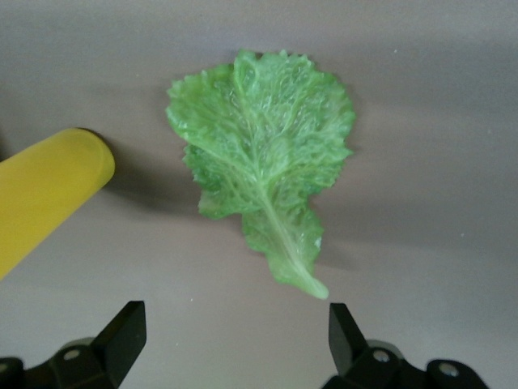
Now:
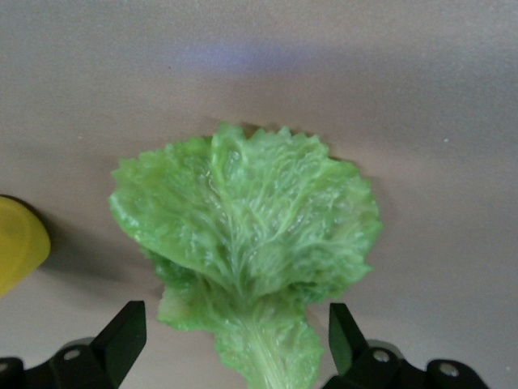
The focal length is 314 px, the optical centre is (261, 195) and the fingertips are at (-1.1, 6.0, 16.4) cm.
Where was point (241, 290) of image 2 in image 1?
[260, 175]
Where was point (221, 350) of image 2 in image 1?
[247, 233]
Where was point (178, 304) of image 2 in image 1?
[213, 202]
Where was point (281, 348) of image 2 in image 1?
[291, 225]
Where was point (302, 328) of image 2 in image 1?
[306, 212]
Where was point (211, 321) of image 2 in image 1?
[239, 207]
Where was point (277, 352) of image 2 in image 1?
[289, 228]
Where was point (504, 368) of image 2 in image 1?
[460, 234]
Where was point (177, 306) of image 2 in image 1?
[212, 203]
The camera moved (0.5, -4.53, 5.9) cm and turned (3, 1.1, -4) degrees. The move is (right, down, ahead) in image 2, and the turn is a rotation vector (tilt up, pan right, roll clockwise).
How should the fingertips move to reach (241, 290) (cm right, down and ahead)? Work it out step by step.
In image 1: (260, 175)
Lens distortion: small
Corrected for the turn = (260, 175) rotated by (-3, -1.1, 4) degrees = (255, 191)
Shift in y = 191 - 290 = -99 px
Pixels from centre = 191 - 195 = -4 px
Depth = (focal length * move down - pixels from centre * move ahead) / shift = (314 * (-4.53) - (-4) * 5.9) / (-99) = (-1422.42 - (-23.6)) / (-99) = -1398.82 / (-99) = 14.1 cm
Right of the camera = (x - centre x) * depth / focal length = (241 - 261) * 14.1 / 314 = -0.9 cm
Down from the camera = (y - centre y) * depth / focal length = (290 - 195) * 14.1 / 314 = 4.3 cm
Offset = (right, down, depth) - fingertips = (-0.9, 4.3, 14.1) - (-1.1, 6.0, 16.4) = (0.2, -1.7, -2.3) cm
If I closed now, would that point be between the fingertips? no
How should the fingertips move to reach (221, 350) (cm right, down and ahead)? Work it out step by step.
In image 1: (247, 233)
Lens distortion: small
Corrected for the turn = (247, 233) rotated by (-3, -1.1, 4) degrees = (238, 249)
Shift in y = 249 - 350 = -101 px
Pixels from centre = 249 - 195 = 54 px
Depth = (focal length * move down - pixels from centre * move ahead) / shift = (314 * (-4.53) - 54 * 5.9) / (-101) = (-1422.42 - 318.6) / (-101) = -1741.02 / (-101) = 17.2 cm
Right of the camera = (x - centre x) * depth / focal length = (221 - 261) * 17.2 / 314 = -2.2 cm
Down from the camera = (y - centre y) * depth / focal length = (350 - 195) * 17.2 / 314 = 8.5 cm
Offset = (right, down, depth) - fingertips = (-2.2, 8.5, 17.2) - (-1.1, 6.0, 16.4) = (-1.1, 2.5, 0.8) cm
If I closed now, would that point be between the fingertips? no
